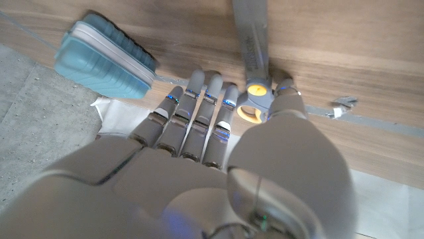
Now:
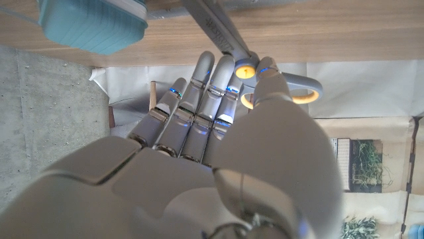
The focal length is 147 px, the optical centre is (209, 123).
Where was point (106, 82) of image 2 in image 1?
[106, 111]
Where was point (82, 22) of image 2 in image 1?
[87, 72]
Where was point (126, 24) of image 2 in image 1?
[128, 84]
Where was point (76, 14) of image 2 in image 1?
[82, 65]
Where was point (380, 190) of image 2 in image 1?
out of view
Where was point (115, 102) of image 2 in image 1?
[106, 133]
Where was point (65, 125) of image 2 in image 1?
[42, 140]
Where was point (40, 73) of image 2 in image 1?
[46, 87]
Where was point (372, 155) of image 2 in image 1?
out of view
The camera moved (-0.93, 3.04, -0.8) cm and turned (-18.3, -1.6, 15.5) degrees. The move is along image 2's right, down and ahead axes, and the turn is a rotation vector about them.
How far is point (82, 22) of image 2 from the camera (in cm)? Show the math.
In image 1: (87, 72)
Lens distortion: small, but non-square pixels can throw off triangulation
Depth: about 13.5 cm
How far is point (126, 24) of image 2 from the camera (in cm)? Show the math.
In image 1: (128, 84)
Lens distortion: small, but non-square pixels can throw off triangulation
Depth: about 14.6 cm
